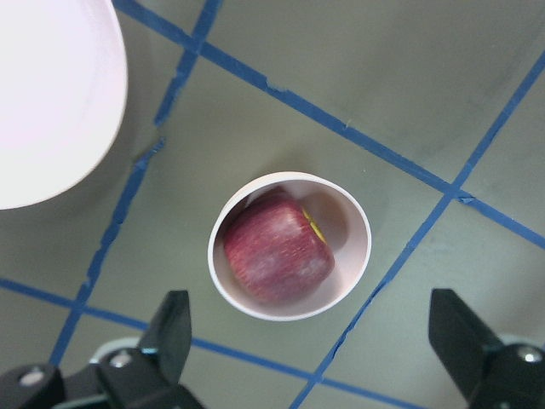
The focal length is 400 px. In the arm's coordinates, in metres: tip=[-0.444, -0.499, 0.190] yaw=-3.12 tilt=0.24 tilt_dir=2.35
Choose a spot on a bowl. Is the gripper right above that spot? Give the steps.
Bowl: pixel (339, 216)
Where the gripper would land: (262, 175)
Offset right in the picture ≈ 0.058 m
Offset up in the picture ≈ -0.034 m
Picture right, in the arm's axes = (cos(yaw), sin(yaw)) = (cos(-3.12), sin(-3.12)) = (-1.000, -0.022)
Picture up, in the arm's axes = (-sin(yaw), cos(yaw)) = (0.022, -1.000)
Move = offset right * picture right + offset up * picture up = 0.058 * (-1.000, -0.022) + (-0.034) * (0.022, -1.000) = (-0.059, 0.033) m
Target = tip + move = (-0.444, -0.499) + (-0.059, 0.033) = (-0.503, -0.466) m
Distance to move = sqrt((-0.059)^2 + 0.033^2) = 0.068 m
Lined up (within 0.02 m)? 0.068 >= 0.02, so no
